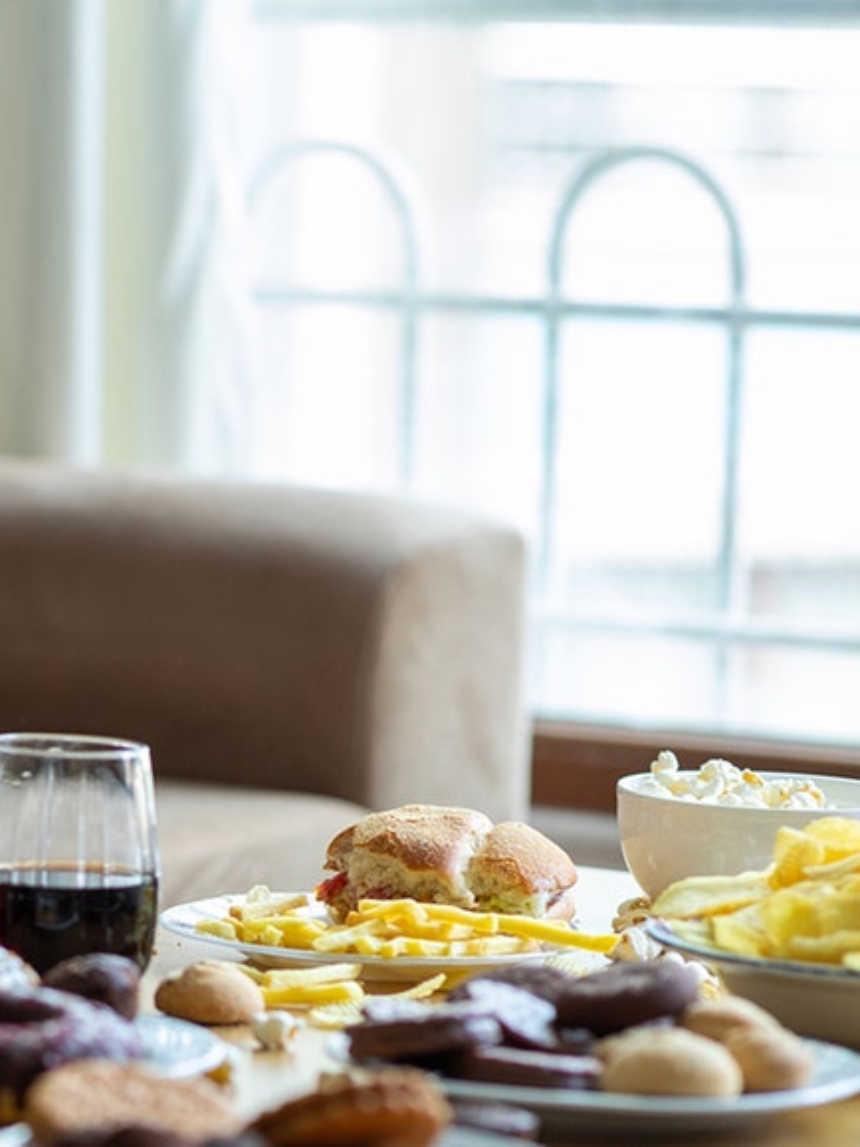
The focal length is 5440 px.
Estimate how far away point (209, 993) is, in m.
2.183
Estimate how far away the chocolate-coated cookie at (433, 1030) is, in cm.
207.4
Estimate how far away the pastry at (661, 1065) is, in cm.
203.9
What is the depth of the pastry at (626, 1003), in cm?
210.2
